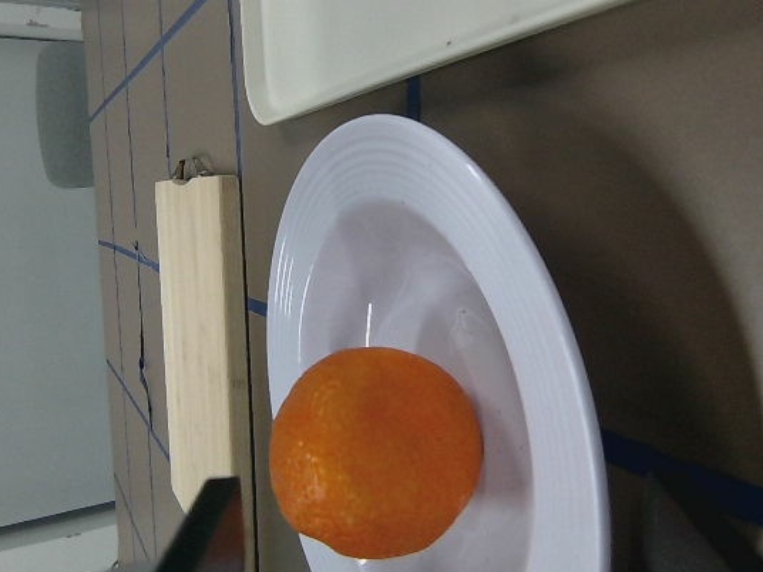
Determine whether the gripper is lined up with the plate @ (403, 251) to a tolerance of 23 millimeters. Yes or no? -> no
The orange: how far in front of the fingers, along the direction the hand points? -> roughly 42 millimeters
How far ahead of the fingertips is the plate @ (403, 251), measured along the gripper's pointing direction? -> roughly 103 millimeters
State the lateral offset of the orange with respect to the gripper tips. -> left: 16 millimeters
